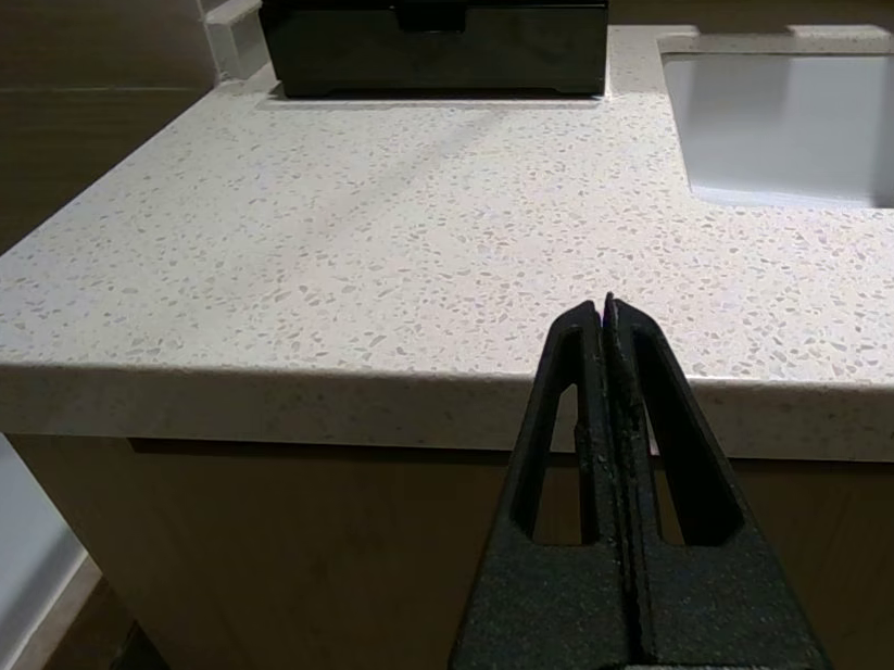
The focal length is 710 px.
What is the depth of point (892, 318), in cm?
27.0
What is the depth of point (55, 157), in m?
0.54
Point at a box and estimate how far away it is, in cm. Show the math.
Location: (441, 49)
Endpoints: (263, 30), (607, 30)
Size in pixels = 607 − 263 = 344 px
Real size ≈ 21.3 cm
Distance = focal length × real size / size in pixels = 710 × 21.3 / 344 = 44.0 cm
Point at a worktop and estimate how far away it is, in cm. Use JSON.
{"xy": [392, 245], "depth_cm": 31.9}
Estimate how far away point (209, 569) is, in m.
0.37
